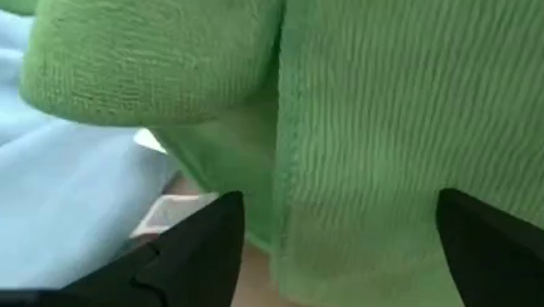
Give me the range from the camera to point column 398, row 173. approx. 107 millimeters
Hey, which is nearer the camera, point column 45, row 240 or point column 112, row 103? point column 112, row 103
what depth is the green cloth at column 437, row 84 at approx. 95 millimeters
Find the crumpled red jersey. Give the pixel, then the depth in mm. No crumpled red jersey in view, so I can't say.
